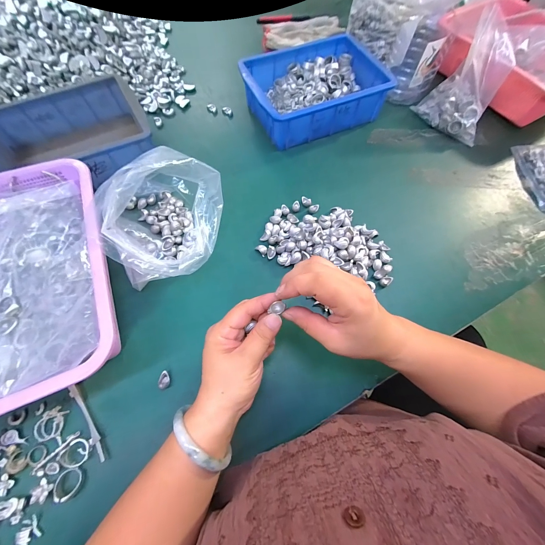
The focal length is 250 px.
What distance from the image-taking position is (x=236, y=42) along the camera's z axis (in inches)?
24.97

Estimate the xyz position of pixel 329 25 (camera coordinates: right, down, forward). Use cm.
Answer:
(14.0, -60.7, 60.6)

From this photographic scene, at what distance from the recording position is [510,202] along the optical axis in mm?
418

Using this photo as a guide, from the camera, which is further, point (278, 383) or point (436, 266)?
point (436, 266)

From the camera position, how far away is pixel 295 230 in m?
0.383

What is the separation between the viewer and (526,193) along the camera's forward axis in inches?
16.85

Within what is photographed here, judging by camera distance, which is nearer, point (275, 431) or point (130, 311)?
point (275, 431)

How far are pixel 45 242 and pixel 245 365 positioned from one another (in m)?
0.322

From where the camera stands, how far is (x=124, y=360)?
12.40 inches

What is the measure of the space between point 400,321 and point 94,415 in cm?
35.5

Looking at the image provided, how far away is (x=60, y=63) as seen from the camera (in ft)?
1.519

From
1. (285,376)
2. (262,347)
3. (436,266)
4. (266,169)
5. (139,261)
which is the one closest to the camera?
(262,347)

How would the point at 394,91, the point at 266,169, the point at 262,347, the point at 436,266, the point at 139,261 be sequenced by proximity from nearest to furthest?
the point at 262,347 < the point at 139,261 < the point at 436,266 < the point at 266,169 < the point at 394,91

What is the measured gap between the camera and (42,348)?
0.280 metres

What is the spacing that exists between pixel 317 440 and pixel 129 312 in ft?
0.916

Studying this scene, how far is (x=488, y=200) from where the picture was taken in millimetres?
429

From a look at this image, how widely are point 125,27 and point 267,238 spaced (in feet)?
1.946

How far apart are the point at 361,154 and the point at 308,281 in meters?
0.368

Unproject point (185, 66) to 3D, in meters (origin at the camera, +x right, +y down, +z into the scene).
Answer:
(-0.197, -0.469, 0.563)

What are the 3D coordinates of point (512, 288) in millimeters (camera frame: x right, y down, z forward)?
(352, 23, 362)

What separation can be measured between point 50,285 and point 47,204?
0.388ft

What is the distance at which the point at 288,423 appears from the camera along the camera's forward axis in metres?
0.301

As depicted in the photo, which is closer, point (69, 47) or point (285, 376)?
point (285, 376)
